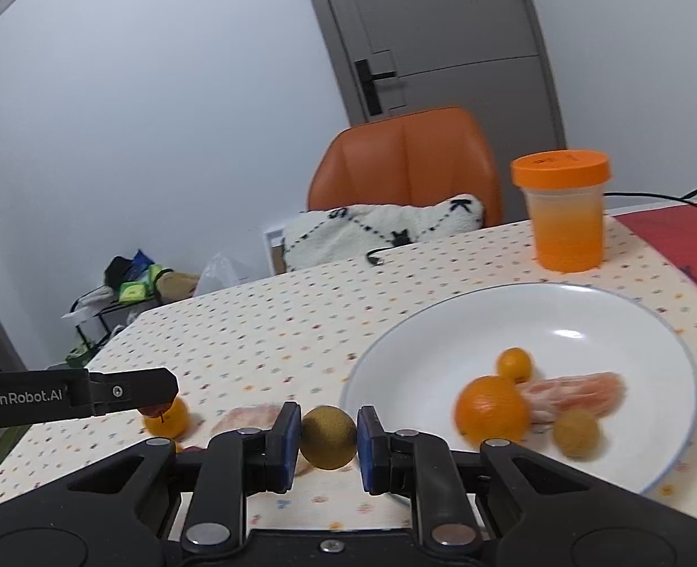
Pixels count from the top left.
the brownish-yellow round fruit @ column 327, row 437 to the small orange fruit @ column 514, row 364 straight line (inches) = 6.3
distance pixel column 495, row 239 to pixel column 624, row 24 (inches) = 37.5
pixel column 607, row 17 depth value (inches) = 34.3
the brownish-yellow round fruit @ column 327, row 437 distance to camera (inches) = 4.8
d(pixel column 174, row 106, pixel column 595, row 139) (inches) = 67.2
the small orange fruit @ column 514, row 364 observed depth (inches) = 9.4
